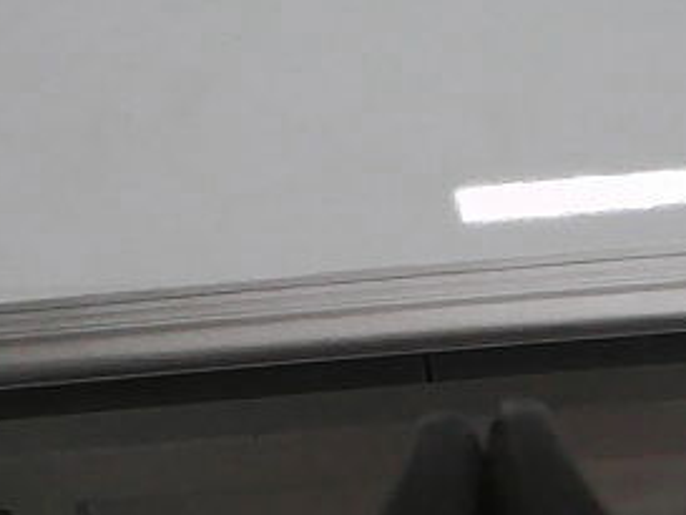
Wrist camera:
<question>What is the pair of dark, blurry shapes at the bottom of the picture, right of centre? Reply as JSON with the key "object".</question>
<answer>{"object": "gripper fingers"}</answer>
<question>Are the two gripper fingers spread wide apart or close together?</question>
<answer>Close together</answer>
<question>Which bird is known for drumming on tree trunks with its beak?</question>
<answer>The woodpecker</answer>
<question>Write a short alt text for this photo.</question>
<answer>Gripper tips below a glossy pale panel</answer>
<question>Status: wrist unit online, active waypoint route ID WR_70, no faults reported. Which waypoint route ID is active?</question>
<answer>The active waypoint route ID is WR_70.</answer>
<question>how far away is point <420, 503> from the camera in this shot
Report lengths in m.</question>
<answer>About 0.09 metres.</answer>
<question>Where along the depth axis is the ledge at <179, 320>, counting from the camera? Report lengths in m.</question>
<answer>0.32 metres, roughly.</answer>
